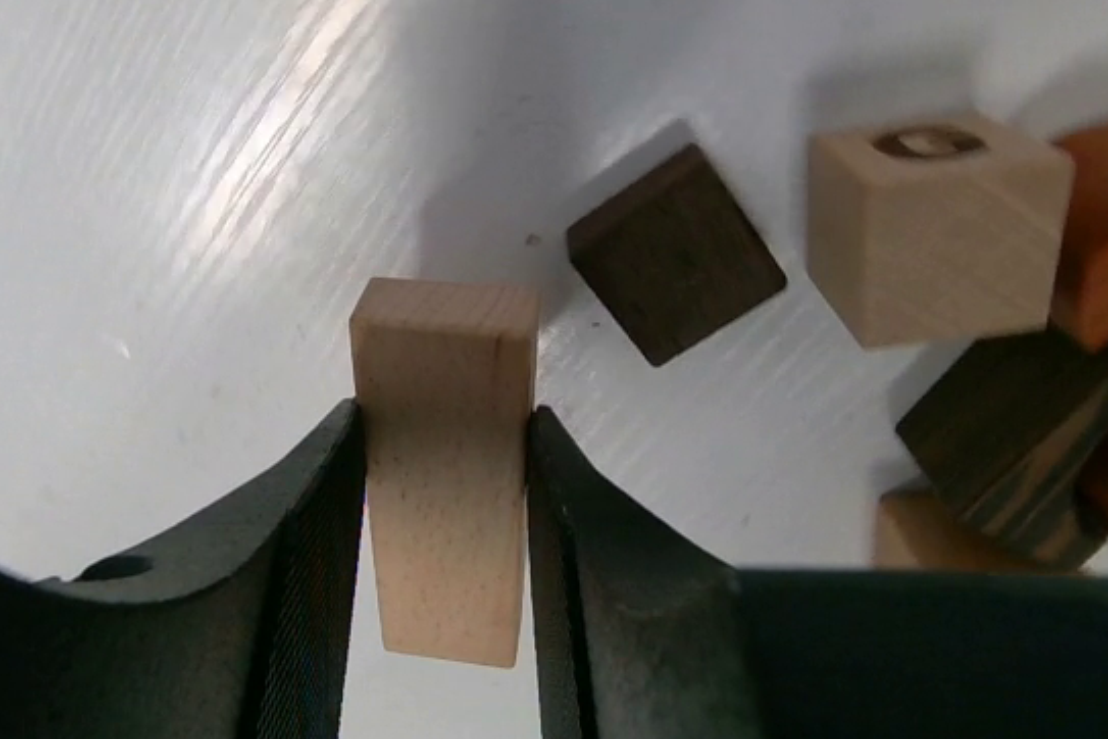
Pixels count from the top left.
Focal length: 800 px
I want to know how far the dark brown block at [674, 258] is from the camera. Use meters. -> 0.146 meters
How far is the tan cube at [937, 217] from where the picture was taken? Use meters. -> 0.123 meters
Does the width of the dark brown block at [674, 258] exceed 0.06 meters? Reply YES or NO. -> NO
Find the depth of the long tan block at [443, 354]. Use meters. -> 0.128 meters
